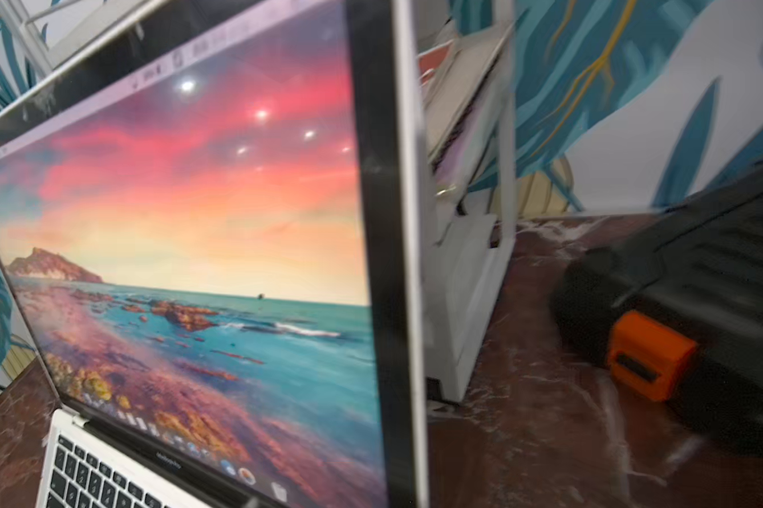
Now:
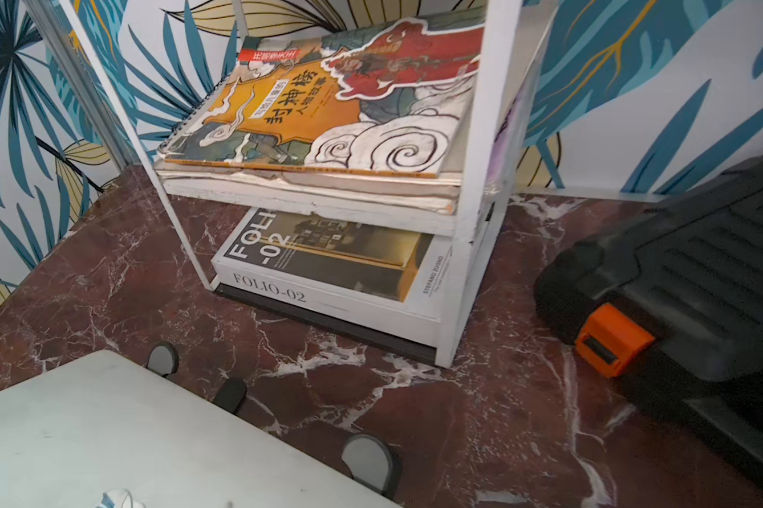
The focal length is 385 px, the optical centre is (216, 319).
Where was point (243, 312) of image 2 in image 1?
hidden
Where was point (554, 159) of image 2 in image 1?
[565, 182]
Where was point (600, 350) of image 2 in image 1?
[637, 368]
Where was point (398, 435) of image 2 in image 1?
hidden
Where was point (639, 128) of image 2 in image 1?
[651, 138]
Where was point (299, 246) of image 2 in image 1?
hidden
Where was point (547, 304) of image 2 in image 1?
[566, 322]
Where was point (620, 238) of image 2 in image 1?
[635, 240]
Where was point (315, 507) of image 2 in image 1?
out of view
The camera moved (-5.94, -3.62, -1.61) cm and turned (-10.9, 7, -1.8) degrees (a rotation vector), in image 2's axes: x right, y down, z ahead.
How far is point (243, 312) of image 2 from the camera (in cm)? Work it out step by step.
Same point in image 1: hidden, so can't triangulate
Estimated depth ≈ 50.2 cm
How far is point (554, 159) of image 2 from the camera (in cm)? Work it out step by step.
Same point in image 1: (565, 182)
Lens distortion: small, but non-square pixels can throw off triangulation
Estimated depth ≈ 45.4 cm
